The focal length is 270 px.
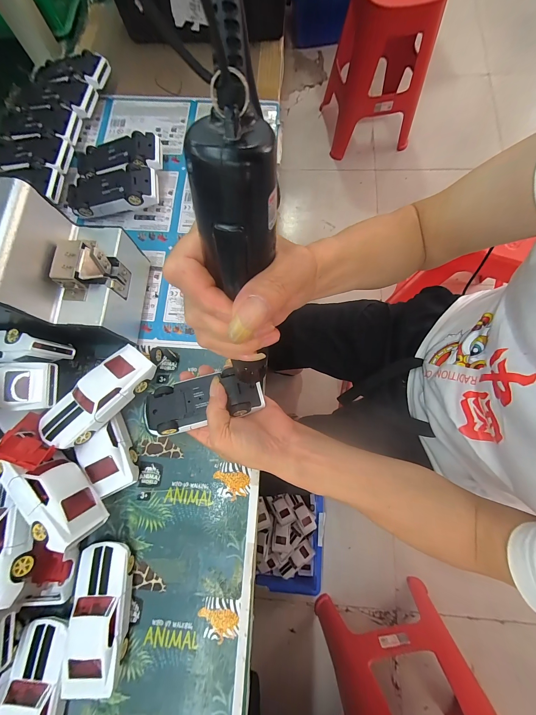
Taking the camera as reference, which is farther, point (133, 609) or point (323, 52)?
point (323, 52)

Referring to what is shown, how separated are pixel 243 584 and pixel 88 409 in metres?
0.259

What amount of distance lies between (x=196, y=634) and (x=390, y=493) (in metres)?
0.261

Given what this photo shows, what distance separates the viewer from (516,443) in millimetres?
257

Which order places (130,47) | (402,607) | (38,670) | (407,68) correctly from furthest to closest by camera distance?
(407,68), (402,607), (130,47), (38,670)

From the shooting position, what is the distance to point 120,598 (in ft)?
0.914

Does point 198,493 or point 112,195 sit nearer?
point 198,493

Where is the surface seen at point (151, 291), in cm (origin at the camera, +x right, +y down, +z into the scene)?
(-16.8, -9.5, 38.5)

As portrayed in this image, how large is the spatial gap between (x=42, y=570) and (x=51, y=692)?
0.106 meters

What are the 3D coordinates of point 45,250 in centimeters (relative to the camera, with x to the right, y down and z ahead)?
(-23.6, -11.3, 28.3)

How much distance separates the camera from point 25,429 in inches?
11.54

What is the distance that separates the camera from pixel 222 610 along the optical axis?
29.4cm

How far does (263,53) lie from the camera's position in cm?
47.1

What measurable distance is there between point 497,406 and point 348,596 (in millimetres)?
998

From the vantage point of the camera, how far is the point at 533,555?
221 millimetres

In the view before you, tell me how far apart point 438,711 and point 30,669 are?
4.175 ft

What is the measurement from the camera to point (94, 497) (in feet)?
0.946

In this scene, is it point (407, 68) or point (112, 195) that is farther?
point (407, 68)

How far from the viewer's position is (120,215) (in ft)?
1.344

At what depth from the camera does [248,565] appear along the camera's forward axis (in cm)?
30.2

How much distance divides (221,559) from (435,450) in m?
0.343

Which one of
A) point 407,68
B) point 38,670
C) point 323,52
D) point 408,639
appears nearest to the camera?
point 38,670

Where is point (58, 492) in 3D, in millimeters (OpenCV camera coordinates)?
(-204, 131, 260)
